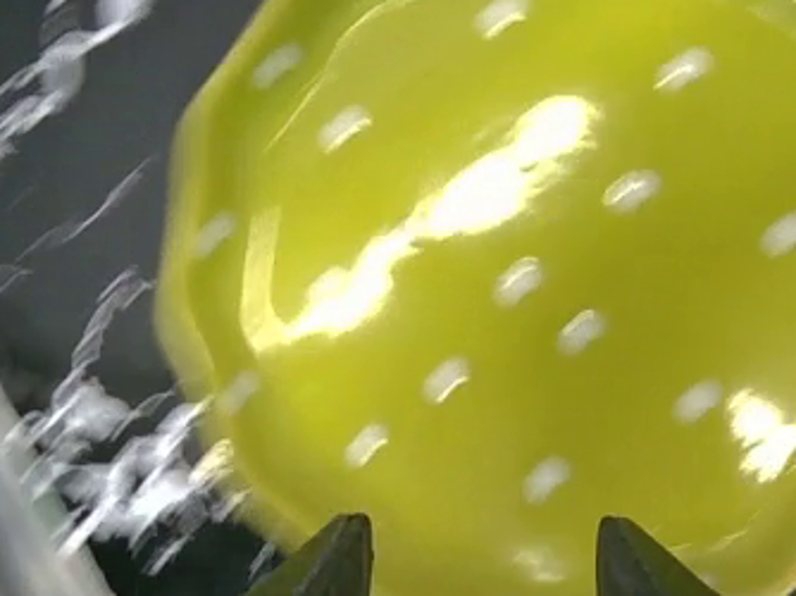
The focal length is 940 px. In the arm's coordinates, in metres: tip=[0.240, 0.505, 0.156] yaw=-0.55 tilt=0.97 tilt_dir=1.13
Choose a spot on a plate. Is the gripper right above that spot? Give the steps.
Plate: pixel (577, 241)
Spot straight below the gripper: (542, 524)
Gap right in the picture ≈ 0.011 m
Gap up in the picture ≈ 0.071 m
Picture right, in the arm's axes = (cos(yaw), sin(yaw)) = (cos(-0.55), sin(-0.55)) = (0.853, -0.523)
Picture up, in the arm's axes = (-sin(yaw), cos(yaw)) = (0.523, 0.853)
Move = gap right × picture right + gap up × picture up = 0.011 × (0.853, -0.523) + 0.071 × (0.523, 0.853) = (0.047, 0.055) m
Target = tip + move = (0.240, 0.505) + (0.047, 0.055) = (0.287, 0.560) m
Distance to move = √(0.047² + 0.055²) = 0.072 m
Lined up (within 0.02 m)? 0.072 ≥ 0.02, so no
